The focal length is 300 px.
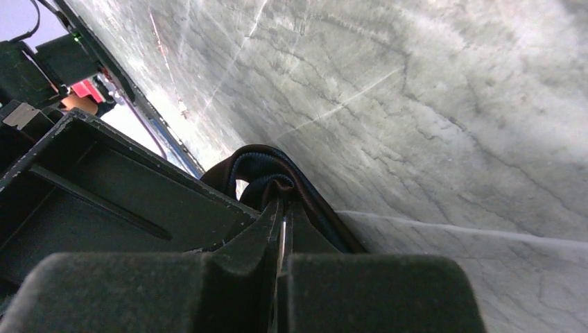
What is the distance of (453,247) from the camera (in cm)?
8.1

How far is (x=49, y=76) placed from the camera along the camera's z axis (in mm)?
412

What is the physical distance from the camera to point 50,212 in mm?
104

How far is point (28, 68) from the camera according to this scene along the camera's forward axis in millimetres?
393

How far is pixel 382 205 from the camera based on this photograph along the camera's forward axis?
0.319 feet

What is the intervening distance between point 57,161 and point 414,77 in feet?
0.383

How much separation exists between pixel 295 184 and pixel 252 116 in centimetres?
3.7

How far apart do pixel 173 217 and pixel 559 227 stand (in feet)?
0.371

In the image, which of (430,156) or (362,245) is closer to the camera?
(430,156)

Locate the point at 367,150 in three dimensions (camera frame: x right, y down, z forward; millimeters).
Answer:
(19, -4, 86)

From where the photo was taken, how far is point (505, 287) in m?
0.075

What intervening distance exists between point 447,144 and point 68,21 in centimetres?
56.4

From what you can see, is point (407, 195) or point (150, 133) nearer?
point (407, 195)

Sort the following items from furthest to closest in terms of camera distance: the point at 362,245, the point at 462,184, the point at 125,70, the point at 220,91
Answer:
1. the point at 125,70
2. the point at 220,91
3. the point at 362,245
4. the point at 462,184

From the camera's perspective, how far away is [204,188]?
0.117 meters

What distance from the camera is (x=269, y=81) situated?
106mm

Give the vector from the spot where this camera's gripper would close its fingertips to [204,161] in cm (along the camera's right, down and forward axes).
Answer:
(-9.7, -2.2, 17.6)

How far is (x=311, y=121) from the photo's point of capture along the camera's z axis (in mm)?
100

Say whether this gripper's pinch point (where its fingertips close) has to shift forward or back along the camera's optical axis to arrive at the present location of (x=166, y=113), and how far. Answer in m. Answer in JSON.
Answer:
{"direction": "forward", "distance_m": 0.175}

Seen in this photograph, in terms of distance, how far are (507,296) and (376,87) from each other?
63mm

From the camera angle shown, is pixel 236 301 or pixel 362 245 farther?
pixel 362 245

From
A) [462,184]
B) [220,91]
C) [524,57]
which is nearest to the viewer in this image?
[524,57]

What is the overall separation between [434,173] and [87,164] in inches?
4.68

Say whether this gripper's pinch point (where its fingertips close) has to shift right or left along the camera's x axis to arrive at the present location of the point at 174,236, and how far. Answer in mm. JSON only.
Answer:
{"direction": "left", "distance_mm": 41}

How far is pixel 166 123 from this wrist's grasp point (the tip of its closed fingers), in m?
0.286

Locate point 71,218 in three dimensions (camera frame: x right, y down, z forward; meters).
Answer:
(-0.081, 0.019, 0.106)

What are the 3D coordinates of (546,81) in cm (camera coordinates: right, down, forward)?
(3.5, -1.2, 4.3)
